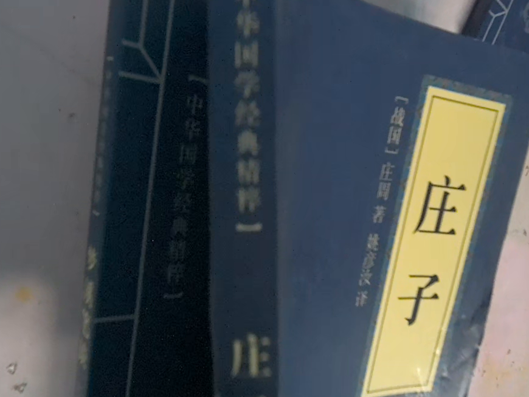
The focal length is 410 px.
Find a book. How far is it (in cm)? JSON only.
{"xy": [373, 115], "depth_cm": 10.7}
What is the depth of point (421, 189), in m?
0.121
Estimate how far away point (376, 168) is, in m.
0.111
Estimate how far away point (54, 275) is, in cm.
11.5
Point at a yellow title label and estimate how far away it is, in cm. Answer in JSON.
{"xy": [458, 130], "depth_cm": 12.2}
